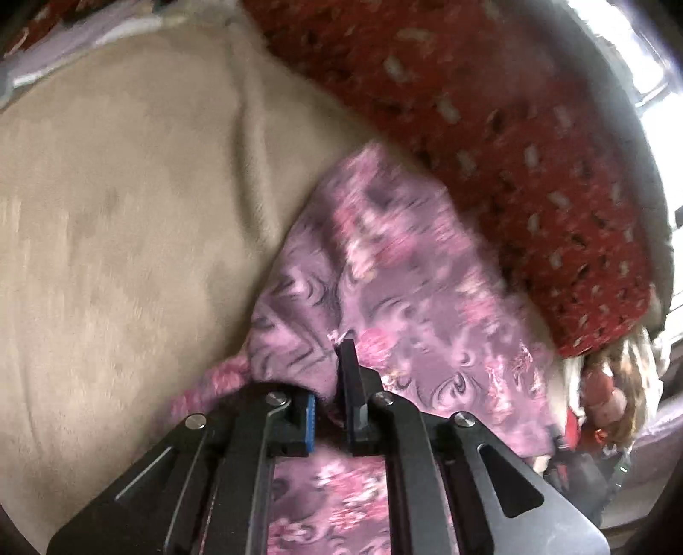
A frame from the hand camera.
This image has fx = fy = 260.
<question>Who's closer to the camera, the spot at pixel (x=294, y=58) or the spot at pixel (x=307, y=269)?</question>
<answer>spot at pixel (x=307, y=269)</answer>
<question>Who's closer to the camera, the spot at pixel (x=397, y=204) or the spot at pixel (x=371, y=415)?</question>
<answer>spot at pixel (x=371, y=415)</answer>
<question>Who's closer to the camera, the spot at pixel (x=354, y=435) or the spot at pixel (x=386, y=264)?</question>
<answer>spot at pixel (x=354, y=435)</answer>
